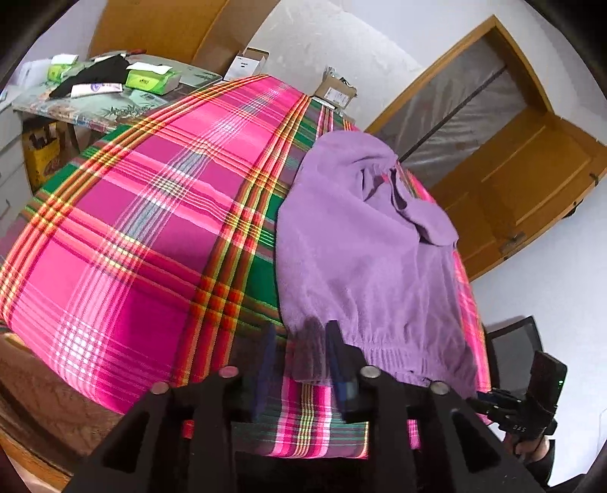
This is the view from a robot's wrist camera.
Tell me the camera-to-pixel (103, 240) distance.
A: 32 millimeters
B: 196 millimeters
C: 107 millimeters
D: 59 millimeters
C: 107 millimeters
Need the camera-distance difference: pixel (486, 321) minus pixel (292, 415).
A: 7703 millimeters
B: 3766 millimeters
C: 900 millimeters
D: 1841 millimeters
C: 900 millimeters
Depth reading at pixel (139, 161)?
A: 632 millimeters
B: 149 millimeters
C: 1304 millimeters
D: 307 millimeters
B: 149 millimeters
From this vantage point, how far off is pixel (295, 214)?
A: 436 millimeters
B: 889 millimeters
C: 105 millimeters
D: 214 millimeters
D: 214 millimeters
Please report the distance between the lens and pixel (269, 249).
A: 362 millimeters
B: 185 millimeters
B: 185 millimeters
